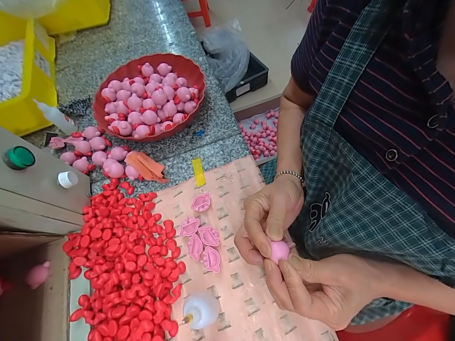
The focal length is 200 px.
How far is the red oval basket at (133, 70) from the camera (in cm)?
44.9
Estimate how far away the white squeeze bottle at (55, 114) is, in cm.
43.1
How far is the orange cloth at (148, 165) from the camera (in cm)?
38.0
